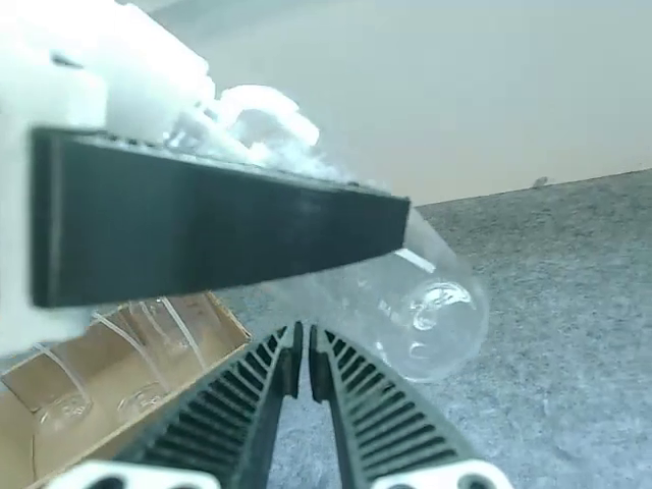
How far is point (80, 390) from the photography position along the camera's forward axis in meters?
0.356

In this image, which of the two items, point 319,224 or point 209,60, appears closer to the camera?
point 319,224

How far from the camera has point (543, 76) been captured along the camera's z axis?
0.371m

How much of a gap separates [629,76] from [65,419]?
0.496m

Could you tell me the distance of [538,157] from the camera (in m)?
0.407

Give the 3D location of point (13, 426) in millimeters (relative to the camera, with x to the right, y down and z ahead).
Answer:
(-221, 123, 311)

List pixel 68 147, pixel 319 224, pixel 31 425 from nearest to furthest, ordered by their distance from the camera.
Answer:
pixel 68 147
pixel 319 224
pixel 31 425

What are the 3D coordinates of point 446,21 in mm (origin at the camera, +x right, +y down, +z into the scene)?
(87, -178, 367)

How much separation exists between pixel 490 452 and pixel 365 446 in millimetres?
162

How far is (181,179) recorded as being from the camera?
0.231ft

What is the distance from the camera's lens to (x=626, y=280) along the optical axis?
0.285 m

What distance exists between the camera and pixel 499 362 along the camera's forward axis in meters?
0.262

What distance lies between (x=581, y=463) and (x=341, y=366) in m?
0.154

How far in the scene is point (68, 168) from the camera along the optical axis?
0.210 ft

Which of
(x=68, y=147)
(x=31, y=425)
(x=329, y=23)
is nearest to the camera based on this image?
(x=68, y=147)

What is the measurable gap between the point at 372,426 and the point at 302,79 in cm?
38.4

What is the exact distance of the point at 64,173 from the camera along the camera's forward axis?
0.064 metres

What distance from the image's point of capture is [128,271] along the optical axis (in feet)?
0.230

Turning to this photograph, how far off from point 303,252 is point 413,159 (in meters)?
0.370

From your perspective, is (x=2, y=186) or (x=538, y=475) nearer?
(x=2, y=186)

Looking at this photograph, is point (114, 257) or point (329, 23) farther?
point (329, 23)

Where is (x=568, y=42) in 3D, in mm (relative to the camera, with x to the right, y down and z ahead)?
(178, -156, 354)
